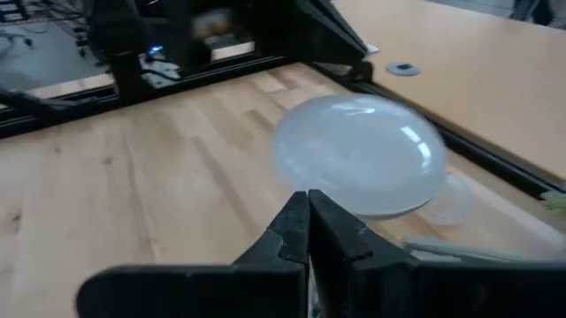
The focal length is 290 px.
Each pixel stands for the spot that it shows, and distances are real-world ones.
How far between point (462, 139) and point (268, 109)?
1.011ft

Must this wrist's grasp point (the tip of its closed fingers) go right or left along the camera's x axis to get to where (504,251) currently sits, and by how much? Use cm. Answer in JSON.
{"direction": "right", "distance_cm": 21.5}

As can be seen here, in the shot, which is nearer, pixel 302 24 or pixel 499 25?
pixel 302 24

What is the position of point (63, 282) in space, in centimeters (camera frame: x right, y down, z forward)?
(-20.8, 11.8, 27.2)

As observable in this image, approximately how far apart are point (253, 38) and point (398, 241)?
244 mm

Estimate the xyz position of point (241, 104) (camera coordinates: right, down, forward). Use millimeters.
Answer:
(-74, -99, 531)

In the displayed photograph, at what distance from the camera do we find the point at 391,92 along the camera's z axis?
56.7 centimetres

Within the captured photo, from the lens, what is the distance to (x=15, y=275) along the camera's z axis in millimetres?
279

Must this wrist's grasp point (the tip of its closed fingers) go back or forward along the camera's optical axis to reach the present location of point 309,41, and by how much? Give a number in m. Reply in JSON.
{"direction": "forward", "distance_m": 0.093}

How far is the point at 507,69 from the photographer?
0.647 meters

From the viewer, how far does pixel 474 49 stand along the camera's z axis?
74.8cm

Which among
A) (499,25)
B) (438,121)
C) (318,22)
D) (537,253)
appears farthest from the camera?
(499,25)

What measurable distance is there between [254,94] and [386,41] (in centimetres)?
46.4

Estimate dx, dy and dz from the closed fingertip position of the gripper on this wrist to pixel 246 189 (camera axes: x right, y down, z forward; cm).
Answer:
(-5.6, 2.1, 25.5)

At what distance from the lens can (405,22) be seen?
0.946 meters

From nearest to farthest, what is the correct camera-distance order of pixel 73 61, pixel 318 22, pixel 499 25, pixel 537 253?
pixel 318 22, pixel 537 253, pixel 499 25, pixel 73 61

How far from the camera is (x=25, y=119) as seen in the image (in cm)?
46.5

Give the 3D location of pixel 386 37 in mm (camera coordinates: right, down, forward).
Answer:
(302, -348, 827)

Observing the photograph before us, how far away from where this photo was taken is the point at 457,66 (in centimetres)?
65.9

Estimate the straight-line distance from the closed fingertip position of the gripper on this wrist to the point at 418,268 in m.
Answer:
0.074

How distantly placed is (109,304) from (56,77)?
2.893m

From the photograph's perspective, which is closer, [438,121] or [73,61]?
[438,121]

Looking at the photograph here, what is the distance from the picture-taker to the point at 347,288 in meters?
0.062

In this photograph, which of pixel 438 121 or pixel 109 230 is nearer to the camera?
pixel 109 230

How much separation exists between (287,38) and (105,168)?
0.332 meters

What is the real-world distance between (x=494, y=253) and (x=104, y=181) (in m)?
0.462

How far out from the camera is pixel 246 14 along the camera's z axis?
0.628 ft
